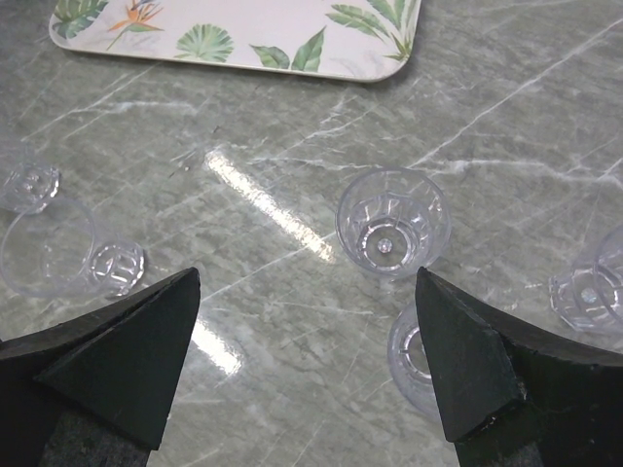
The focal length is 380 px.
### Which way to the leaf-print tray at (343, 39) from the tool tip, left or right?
Hmm, right.

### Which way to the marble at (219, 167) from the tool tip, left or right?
Hmm, left.

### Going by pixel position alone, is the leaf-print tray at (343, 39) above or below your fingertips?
The leaf-print tray at (343, 39) appears above the fingertips in the photo.

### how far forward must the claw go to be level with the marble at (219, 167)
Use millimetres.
Roughly 232 mm.

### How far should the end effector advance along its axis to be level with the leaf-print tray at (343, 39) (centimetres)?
About 36.0 cm, forward only.

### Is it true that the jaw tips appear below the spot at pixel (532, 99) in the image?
Yes.

